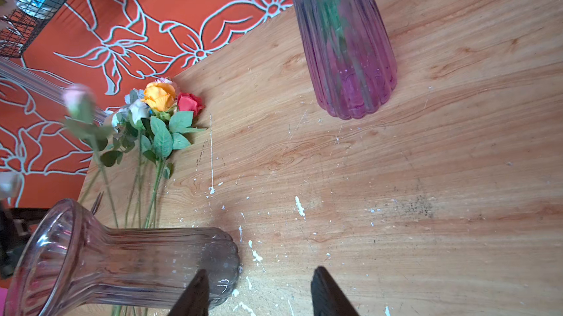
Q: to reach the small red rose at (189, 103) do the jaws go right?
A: No
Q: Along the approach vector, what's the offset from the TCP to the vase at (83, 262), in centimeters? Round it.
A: Still 6 centimeters.
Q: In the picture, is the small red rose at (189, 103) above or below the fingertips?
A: In the picture, the small red rose at (189, 103) is above the fingertips.
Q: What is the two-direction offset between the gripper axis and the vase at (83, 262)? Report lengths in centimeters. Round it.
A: The in-plane displacement from the gripper axis to the vase at (83, 262) amounts to 13 centimeters left and 6 centimeters down.
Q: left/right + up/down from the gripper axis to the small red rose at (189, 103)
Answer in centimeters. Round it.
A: Move the gripper 15 centimeters left and 4 centimeters down.
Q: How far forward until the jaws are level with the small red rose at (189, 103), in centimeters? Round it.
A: I'd say 41 centimeters.
